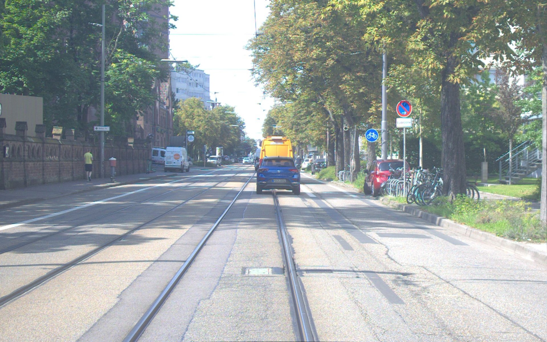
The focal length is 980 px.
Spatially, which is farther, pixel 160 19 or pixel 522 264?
pixel 160 19

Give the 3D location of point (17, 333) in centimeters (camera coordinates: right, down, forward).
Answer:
(-221, 143, 849)

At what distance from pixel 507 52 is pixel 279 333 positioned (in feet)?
59.0

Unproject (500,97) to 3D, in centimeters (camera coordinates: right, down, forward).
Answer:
(1466, -447, 6267)

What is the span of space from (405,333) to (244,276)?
166 inches

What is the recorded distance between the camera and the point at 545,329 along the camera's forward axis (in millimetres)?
9285

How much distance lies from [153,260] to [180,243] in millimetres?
2791

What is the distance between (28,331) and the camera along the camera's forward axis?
28.0 feet

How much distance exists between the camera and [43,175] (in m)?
45.2

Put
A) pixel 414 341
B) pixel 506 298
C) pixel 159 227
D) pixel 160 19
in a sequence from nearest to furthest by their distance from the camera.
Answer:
pixel 414 341 < pixel 506 298 < pixel 159 227 < pixel 160 19

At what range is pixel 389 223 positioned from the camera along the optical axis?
2377 centimetres

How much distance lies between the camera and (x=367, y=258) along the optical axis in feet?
50.1

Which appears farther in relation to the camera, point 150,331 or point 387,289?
point 387,289

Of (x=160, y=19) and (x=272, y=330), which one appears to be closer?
(x=272, y=330)

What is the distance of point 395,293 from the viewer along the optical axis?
11.3m

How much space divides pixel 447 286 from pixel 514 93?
44999 mm

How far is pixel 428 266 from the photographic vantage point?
1422 cm

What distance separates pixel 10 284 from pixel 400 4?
18.2 m

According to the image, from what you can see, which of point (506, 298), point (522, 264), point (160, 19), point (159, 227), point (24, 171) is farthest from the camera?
point (160, 19)

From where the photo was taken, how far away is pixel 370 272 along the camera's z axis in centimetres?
1343

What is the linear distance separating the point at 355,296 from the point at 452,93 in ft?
56.3

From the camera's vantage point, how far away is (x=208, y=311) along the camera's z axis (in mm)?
9712

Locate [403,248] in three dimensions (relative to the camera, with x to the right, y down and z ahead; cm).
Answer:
(229, 140, 1693)
